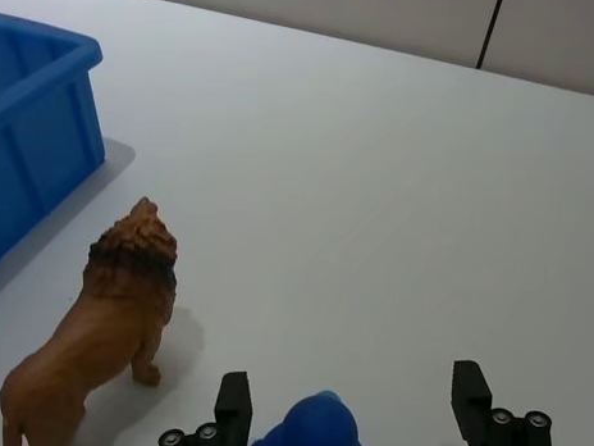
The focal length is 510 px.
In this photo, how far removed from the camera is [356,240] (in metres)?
0.300

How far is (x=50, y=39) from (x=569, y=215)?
1.096 ft

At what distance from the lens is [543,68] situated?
47.2 centimetres

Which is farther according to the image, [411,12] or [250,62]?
[411,12]

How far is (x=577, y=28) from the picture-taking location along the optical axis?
441mm

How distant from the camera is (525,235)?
31.4 centimetres

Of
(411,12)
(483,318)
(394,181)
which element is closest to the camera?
(483,318)

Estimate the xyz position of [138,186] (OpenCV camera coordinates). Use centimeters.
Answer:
(-9.6, -2.2, 32.0)

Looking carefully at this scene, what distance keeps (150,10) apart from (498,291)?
413 mm

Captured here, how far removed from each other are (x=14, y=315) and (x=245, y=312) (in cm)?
10.5

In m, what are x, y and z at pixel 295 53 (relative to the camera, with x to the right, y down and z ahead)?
(-0.001, -0.151, 0.459)

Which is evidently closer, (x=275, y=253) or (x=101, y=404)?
(x=101, y=404)

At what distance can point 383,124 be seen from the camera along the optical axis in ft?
1.276

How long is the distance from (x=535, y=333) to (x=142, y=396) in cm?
19.7

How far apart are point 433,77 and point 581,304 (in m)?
0.248

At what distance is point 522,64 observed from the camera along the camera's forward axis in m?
0.477

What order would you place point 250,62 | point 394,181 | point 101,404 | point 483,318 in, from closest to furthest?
1. point 101,404
2. point 483,318
3. point 394,181
4. point 250,62

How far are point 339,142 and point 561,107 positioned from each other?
211 millimetres

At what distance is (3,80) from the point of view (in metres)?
0.315

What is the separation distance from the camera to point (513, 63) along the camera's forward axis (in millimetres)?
479

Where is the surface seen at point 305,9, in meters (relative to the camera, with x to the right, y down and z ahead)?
(0.009, -0.208, 0.506)

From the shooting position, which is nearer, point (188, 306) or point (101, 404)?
point (101, 404)

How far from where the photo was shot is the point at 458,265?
0.290 meters
